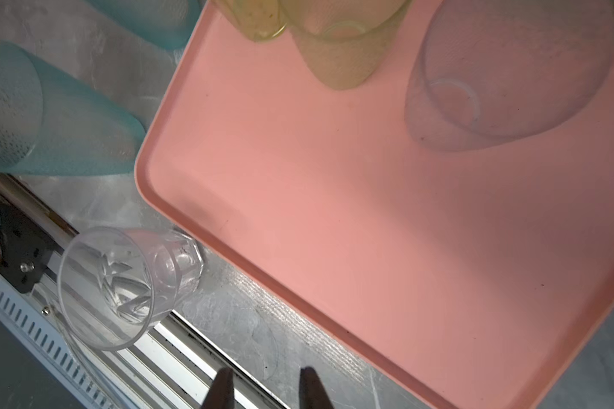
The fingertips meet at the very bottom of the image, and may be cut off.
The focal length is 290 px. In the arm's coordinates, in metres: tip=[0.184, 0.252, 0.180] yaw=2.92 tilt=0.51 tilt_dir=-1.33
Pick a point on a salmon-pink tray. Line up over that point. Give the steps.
Salmon-pink tray: pixel (461, 263)
Where the gripper would land: (318, 280)
Offset right in the image ≈ 0.112 m
Offset up in the image ≈ 0.018 m
Image right, in the arm's axes = (cos(yaw), sin(yaw)) = (cos(2.92), sin(2.92)) = (-0.976, 0.220)
Image up, in the arm's axes = (-sin(yaw), cos(yaw)) = (-0.220, -0.976)
Move = offset right × image right + offset up × image up = 0.112 × (-0.976, 0.220) + 0.018 × (-0.220, -0.976) = (-0.113, 0.007) m
New position = tip + move = (0.184, 0.252) + (-0.113, 0.007) = (0.071, 0.259) m
Distance to move = √((-0.113)² + 0.007²) = 0.113 m
Already lined up (within 0.02 m)? 0.113 ≥ 0.02, so no
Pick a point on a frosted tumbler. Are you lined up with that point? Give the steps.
Frosted tumbler: pixel (37, 124)
Where the gripper would land: (318, 280)
Offset right in the image ≈ -0.170 m
Offset up in the image ≈ 0.105 m
Image right, in the arm's axes = (cos(yaw), sin(yaw)) = (cos(2.92), sin(2.92)) = (-0.976, 0.220)
Image up, in the arm's axes = (-sin(yaw), cos(yaw)) = (-0.220, -0.976)
Move = offset right × image right + offset up × image up = -0.170 × (-0.976, 0.220) + 0.105 × (-0.220, -0.976) = (0.143, -0.140) m
New position = tip + move = (0.184, 0.252) + (0.143, -0.140) = (0.327, 0.112) m
Distance to move = √(0.143² + (-0.140)²) = 0.200 m
Lined up (within 0.02 m)? 0.200 ≥ 0.02, so no
